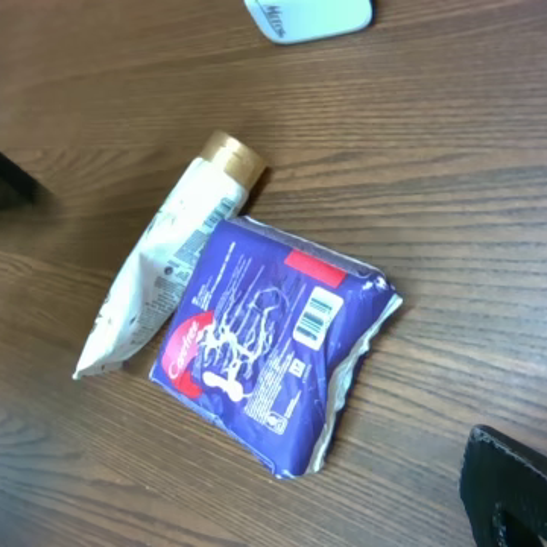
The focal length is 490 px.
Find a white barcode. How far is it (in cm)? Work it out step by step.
Position in the image: (322, 309)
Edge pixels: (303, 344), (330, 291)
Apparent size = √((330 − 303)² + (344 − 291)²) = 59 px
True size ≈ 3.4 cm
Depth = focal length × true size / apparent size = 490 × 3.4 / 59 = 28.2 cm
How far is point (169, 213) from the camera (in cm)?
37.6
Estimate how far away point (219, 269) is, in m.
0.325
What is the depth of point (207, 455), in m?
0.370
